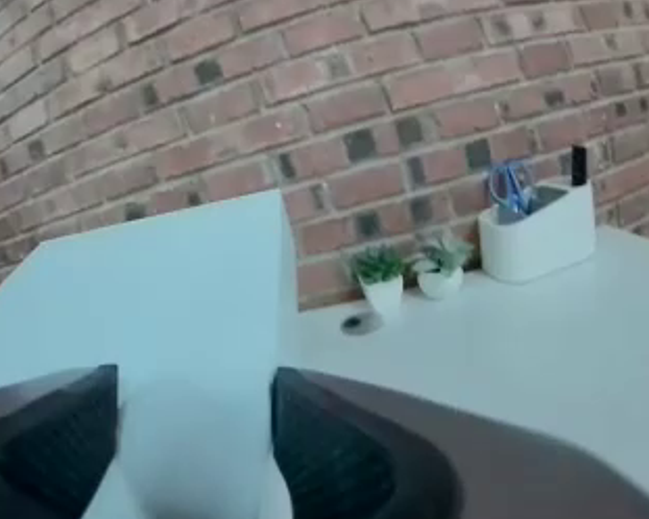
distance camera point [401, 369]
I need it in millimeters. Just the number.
365

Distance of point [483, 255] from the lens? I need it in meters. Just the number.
0.518

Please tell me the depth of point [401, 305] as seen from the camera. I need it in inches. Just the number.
19.3

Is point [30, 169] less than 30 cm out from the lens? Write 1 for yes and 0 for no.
0

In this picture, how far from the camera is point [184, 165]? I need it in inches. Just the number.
17.6

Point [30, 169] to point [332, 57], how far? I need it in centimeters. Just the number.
59.0

